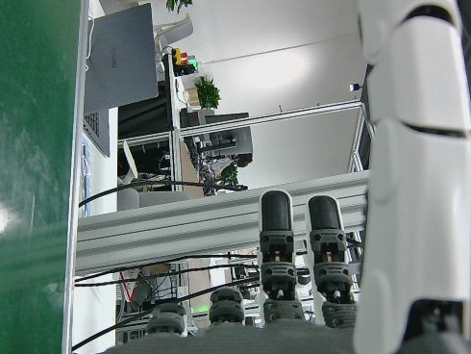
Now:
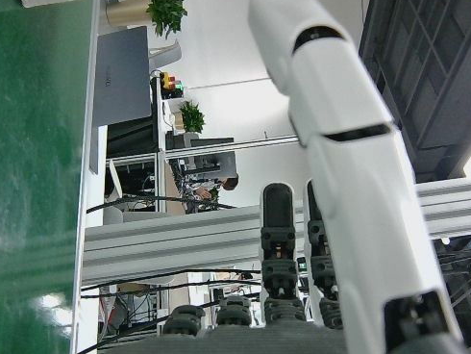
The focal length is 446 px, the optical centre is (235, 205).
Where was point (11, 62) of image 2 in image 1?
out of view
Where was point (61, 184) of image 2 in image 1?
[47, 179]
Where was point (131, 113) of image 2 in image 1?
[138, 94]
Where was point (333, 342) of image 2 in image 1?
on the gripper
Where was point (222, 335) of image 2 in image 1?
on the gripper
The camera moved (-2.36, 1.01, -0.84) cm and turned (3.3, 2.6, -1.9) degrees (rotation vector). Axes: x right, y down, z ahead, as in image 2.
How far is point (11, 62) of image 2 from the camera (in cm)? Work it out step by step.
Match in image 1: out of view, so can't triangulate
Depth by eye ~ 26.0 cm
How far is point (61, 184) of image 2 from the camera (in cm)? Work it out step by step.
Match in image 1: (47, 179)
Lens distortion: small
Without the rotation = (47, 179) rotated by (-3.3, -2.6, 1.9) degrees = (24, 198)
Shift in x = 24 - 61 = -37 px
Pixels from centre = 24 - 235 = -211 px
Depth = (focal length * move right - pixels from centre * move ahead) / shift = (446 * (-2.36) - (-211) * (-0.84)) / (-37) = (-1052.56 - 177.24) / (-37) = -1229.8 / (-37) = 33.2 cm
